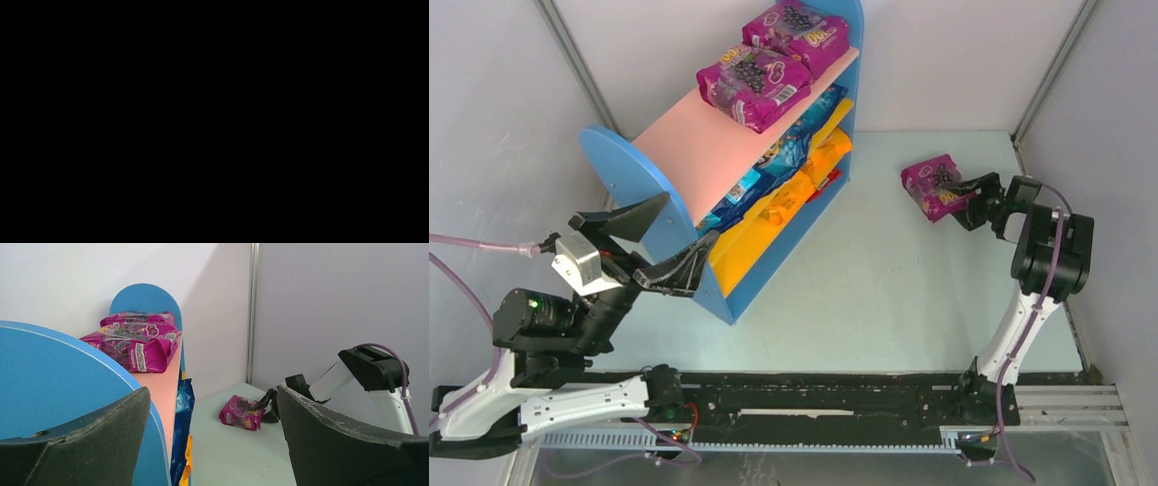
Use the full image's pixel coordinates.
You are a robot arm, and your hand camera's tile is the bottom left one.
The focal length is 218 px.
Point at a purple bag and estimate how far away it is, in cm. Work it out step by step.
Pixel: (242, 413)
Endpoints: (222, 407), (261, 418)
Span in pixels = √((261 − 222)² + (418 − 407)²) = 41 px
Physical span ≈ 16.2 cm
Depth = focal length × physical span / span in pixels = 218 × 16.2 / 41 = 86.1 cm
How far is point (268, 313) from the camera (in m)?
1.029
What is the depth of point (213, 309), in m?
0.943
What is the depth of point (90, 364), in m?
0.138
